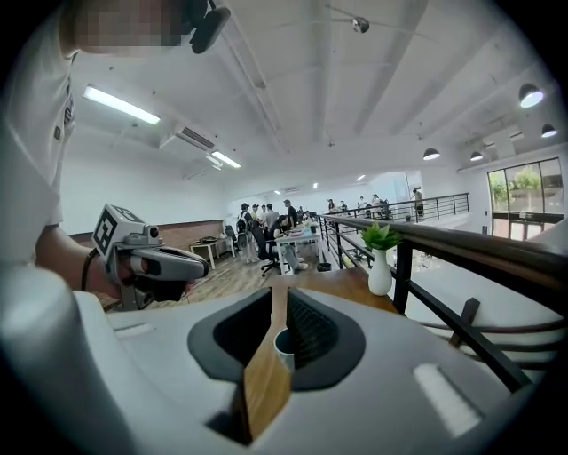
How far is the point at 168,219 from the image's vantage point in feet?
9.74

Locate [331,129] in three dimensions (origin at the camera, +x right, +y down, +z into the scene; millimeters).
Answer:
(1567, -2997, 3644)

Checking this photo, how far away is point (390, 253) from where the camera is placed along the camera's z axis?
13.555 ft

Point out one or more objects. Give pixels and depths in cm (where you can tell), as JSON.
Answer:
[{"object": "dark railing", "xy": [461, 244]}, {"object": "white vase", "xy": [381, 267], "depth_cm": 46.8}]

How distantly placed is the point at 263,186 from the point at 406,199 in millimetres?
6364

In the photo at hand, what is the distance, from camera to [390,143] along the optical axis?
12.069ft

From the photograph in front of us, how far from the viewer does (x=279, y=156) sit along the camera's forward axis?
15.379 ft

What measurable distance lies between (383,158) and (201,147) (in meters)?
5.60

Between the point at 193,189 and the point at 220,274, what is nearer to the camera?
the point at 220,274

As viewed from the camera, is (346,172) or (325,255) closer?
(325,255)

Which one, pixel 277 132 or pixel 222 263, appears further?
pixel 222 263

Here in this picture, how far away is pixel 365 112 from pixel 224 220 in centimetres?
627.8

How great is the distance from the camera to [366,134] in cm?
383.8

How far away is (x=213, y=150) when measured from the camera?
8.825 feet

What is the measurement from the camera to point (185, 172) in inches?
141.61

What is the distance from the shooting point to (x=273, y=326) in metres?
0.44

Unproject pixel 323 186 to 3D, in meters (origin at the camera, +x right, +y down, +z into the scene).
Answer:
(1.894, -1.701, 5.936)

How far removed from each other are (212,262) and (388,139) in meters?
7.27
